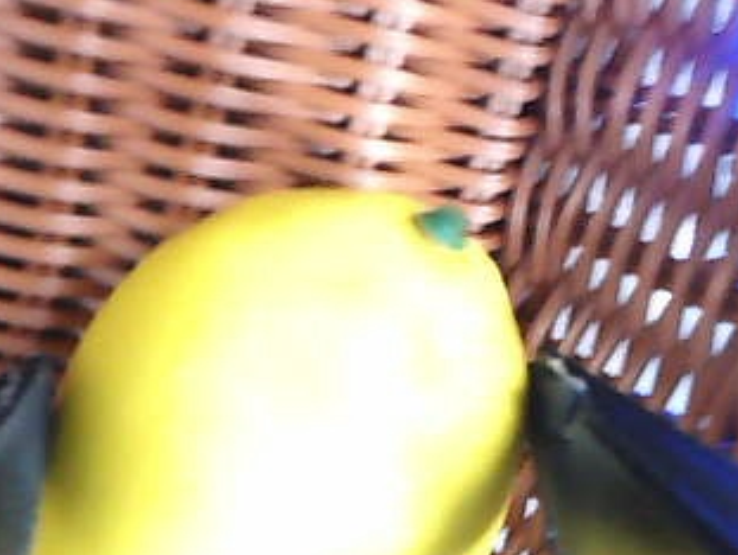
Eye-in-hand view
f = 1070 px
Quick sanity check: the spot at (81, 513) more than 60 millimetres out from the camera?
Yep
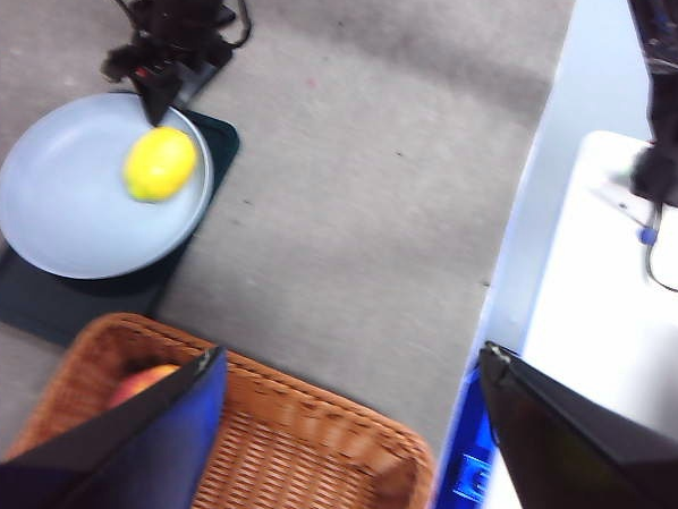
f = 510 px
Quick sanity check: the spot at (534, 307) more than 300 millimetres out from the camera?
Yep
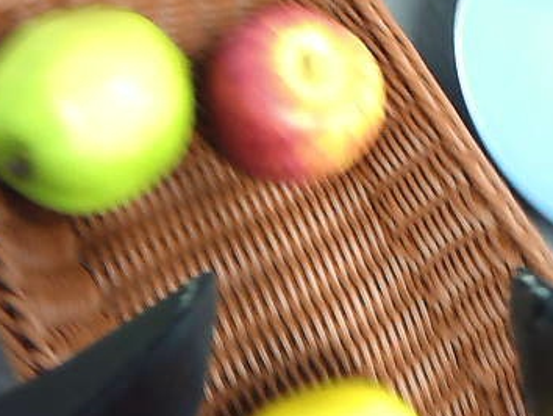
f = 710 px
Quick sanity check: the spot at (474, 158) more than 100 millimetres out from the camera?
Yep
